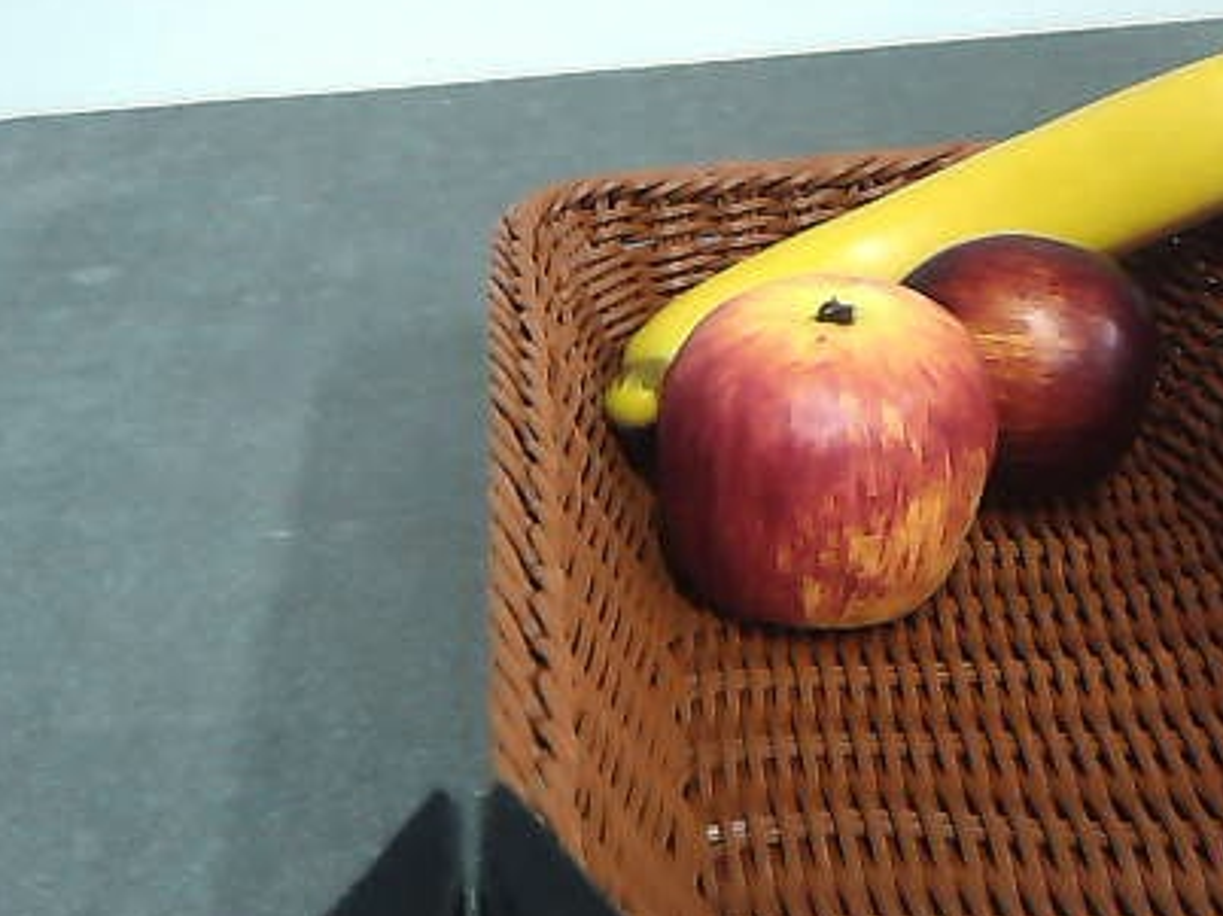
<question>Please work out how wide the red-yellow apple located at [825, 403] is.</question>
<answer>6.7 centimeters</answer>
